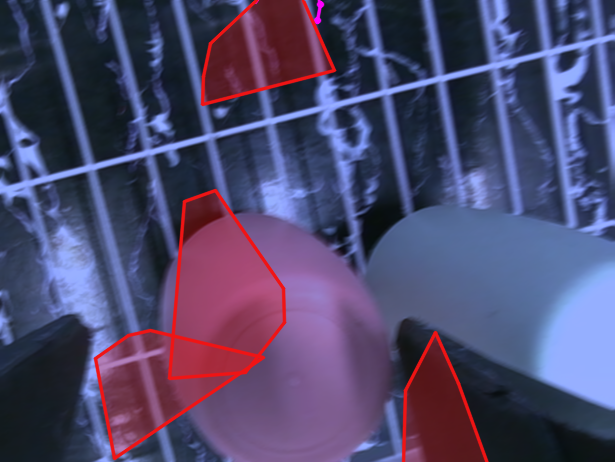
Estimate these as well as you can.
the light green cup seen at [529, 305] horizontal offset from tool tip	3.0 in to the right
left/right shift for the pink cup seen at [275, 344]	0.3 in to the right
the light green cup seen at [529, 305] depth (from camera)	5.6 in
